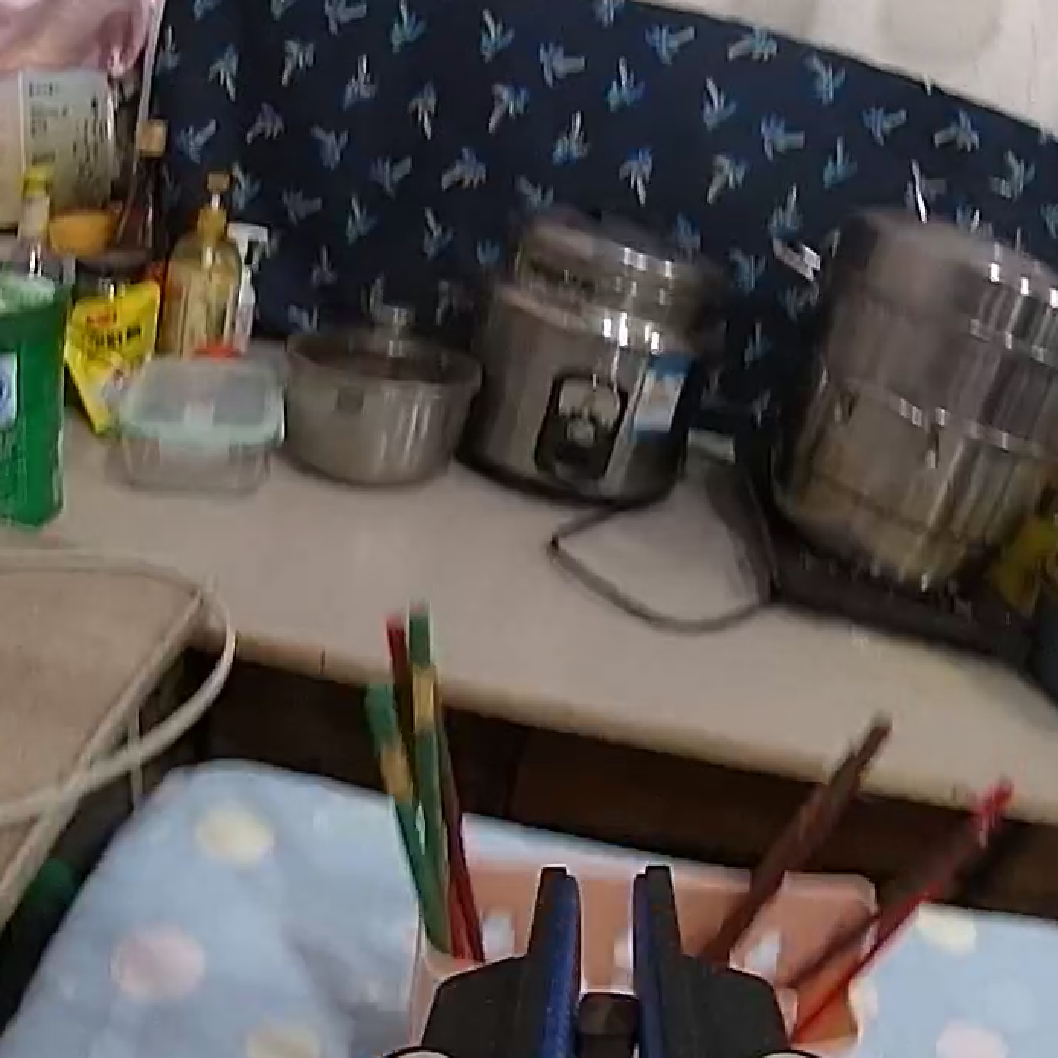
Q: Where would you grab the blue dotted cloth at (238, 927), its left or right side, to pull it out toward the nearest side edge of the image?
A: left
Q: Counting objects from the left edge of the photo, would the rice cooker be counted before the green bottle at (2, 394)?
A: no
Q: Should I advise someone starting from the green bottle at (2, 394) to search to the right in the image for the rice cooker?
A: yes
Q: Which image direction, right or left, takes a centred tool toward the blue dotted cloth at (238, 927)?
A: left
